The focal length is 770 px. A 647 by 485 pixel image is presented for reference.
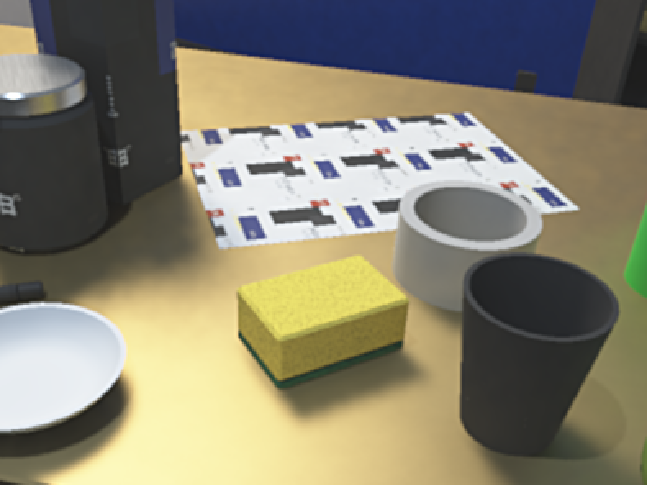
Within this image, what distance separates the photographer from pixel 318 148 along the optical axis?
2.313 ft

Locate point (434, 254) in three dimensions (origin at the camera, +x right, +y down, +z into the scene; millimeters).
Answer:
(70, 8, 485)

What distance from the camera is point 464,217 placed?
55.8 cm

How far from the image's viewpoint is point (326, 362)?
432 millimetres

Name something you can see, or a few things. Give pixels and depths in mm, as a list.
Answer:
- bowl (22, 367): 424 mm
- cup (521, 366): 350 mm

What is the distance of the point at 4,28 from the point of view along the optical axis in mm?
953

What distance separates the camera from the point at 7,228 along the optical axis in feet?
1.698

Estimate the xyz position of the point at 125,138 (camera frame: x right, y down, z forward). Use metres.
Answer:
(-0.146, -0.075, 0.574)

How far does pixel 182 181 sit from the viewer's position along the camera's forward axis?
0.636 m

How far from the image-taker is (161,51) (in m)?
0.579

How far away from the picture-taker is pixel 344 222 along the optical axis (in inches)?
23.27
